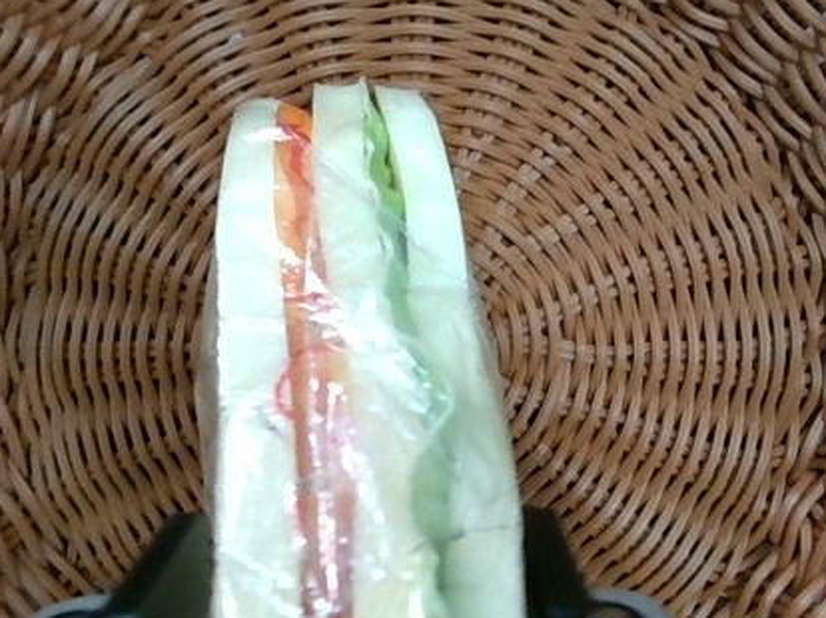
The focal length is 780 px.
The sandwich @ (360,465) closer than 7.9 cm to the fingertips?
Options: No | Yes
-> Yes
